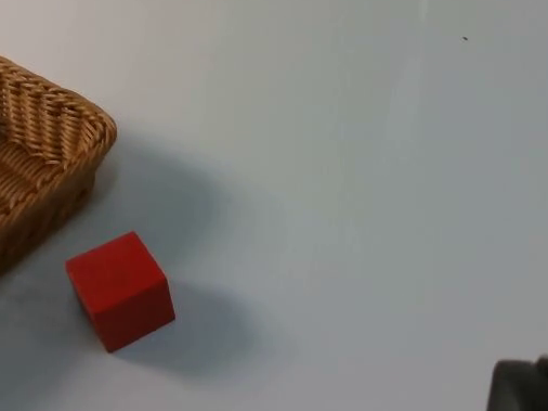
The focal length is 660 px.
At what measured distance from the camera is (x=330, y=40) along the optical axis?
0.683 m

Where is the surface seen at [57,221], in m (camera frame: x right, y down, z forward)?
(-0.165, 0.013, 0.510)

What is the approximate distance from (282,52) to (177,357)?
35.2cm

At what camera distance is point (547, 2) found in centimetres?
72.1

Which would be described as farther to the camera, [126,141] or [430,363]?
[126,141]

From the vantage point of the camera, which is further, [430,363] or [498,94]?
[498,94]

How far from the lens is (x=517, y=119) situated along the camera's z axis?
0.591m

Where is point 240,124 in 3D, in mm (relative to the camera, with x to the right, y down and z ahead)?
(-30, -73, 596)

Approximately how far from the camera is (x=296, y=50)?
0.672m

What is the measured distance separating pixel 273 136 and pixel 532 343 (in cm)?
27.4

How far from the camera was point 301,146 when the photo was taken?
1.885 feet

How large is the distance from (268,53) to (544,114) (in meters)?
0.268

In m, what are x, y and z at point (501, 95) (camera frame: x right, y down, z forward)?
(0.211, -0.101, 0.616)

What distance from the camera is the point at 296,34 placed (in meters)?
0.692

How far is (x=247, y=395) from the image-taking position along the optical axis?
41.8cm

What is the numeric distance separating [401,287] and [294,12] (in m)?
0.372

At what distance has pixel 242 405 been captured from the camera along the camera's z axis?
0.414 meters

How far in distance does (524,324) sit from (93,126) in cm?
34.4

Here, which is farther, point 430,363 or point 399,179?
point 399,179

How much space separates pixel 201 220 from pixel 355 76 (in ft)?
0.747

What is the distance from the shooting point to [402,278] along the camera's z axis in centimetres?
47.6
